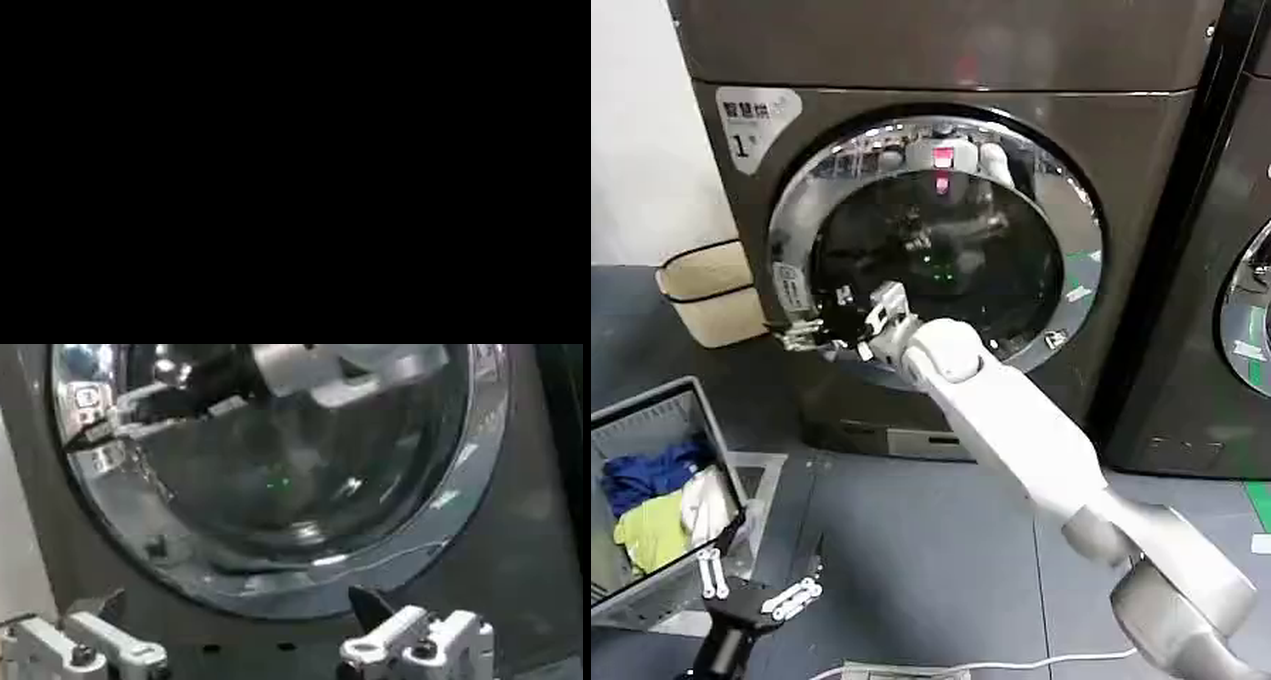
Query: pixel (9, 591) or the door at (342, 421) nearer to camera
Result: door at (342, 421)
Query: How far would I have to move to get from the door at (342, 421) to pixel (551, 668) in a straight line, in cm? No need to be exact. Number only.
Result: 43
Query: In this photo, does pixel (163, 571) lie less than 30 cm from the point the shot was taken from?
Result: Nope
